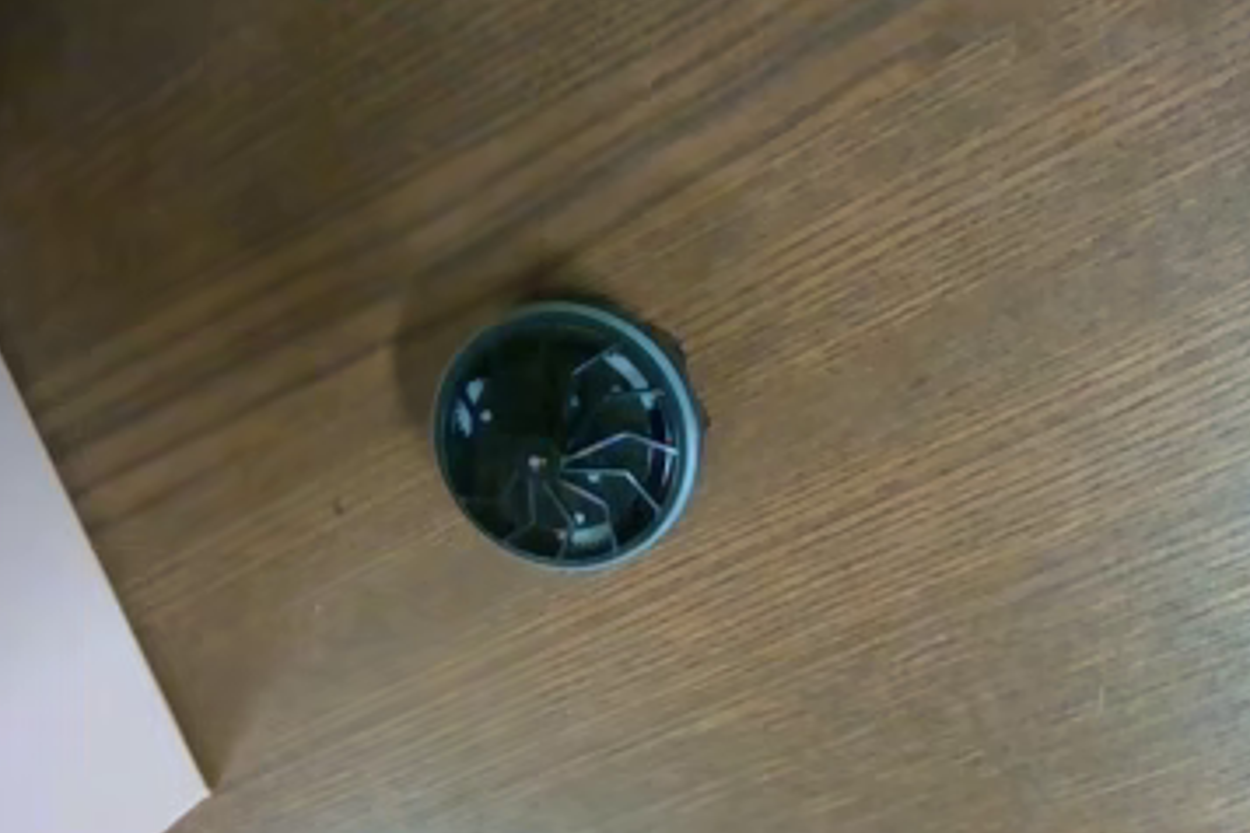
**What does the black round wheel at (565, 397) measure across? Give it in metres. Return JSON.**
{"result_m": 0.052}

